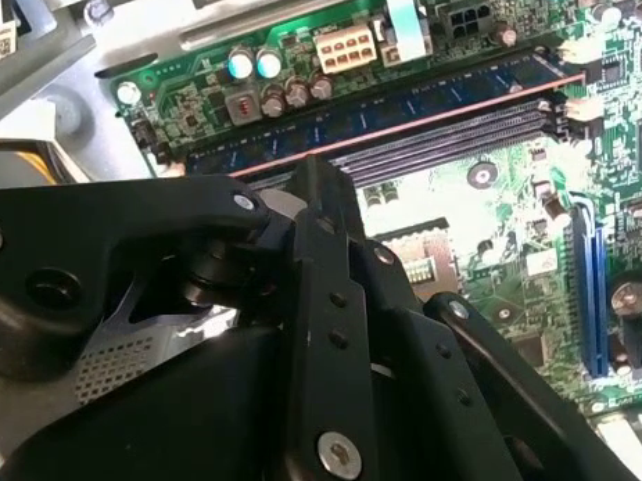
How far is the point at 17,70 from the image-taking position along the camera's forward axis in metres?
0.141

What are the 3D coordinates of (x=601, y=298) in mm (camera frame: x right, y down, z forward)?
(123, 25, 247)

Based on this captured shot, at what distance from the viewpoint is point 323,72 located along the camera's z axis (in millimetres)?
181

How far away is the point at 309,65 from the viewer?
7.47 inches

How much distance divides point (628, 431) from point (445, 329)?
0.251m

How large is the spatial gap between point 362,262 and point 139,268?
48 millimetres

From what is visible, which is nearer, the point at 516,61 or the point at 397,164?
the point at 516,61

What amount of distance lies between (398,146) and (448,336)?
0.118 meters

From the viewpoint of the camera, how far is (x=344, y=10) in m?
0.182

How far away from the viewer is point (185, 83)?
0.193 meters

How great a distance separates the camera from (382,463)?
74mm

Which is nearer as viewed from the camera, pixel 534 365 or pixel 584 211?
pixel 584 211

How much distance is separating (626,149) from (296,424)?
0.672 ft

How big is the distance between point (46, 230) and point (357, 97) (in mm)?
138

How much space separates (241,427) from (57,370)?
2.4 cm

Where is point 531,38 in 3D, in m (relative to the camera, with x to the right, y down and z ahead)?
(0.074, -0.071, 0.189)

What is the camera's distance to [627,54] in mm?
197

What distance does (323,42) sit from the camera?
177 millimetres

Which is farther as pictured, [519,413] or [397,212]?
[397,212]

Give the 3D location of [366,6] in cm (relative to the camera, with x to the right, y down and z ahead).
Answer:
(1.6, -8.0, 18.2)

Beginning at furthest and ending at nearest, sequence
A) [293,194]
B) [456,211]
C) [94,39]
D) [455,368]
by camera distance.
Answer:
[456,211], [94,39], [293,194], [455,368]

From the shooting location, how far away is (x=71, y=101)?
0.670 feet

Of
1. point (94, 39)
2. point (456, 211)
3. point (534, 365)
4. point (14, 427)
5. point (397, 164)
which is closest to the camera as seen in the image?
point (14, 427)
